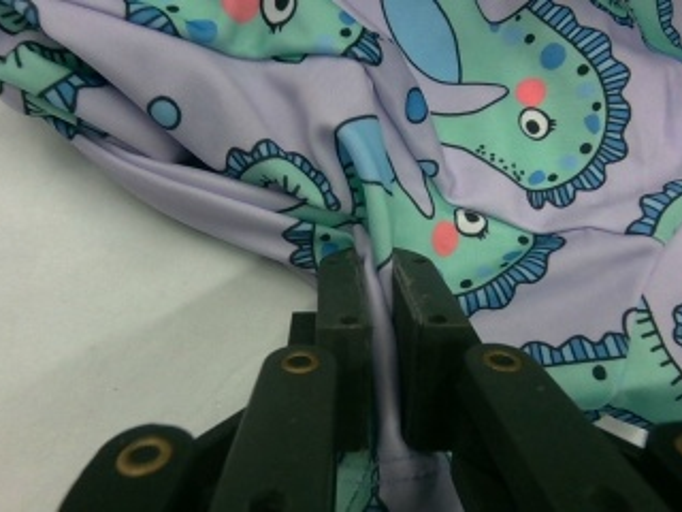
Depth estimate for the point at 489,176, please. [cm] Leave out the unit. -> 11.6
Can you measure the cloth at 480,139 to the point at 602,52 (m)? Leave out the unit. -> 0.056
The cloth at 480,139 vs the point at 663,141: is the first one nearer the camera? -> Yes
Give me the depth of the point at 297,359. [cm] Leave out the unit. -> 7.1
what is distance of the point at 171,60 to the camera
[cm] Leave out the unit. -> 8.9
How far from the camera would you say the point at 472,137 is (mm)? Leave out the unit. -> 119
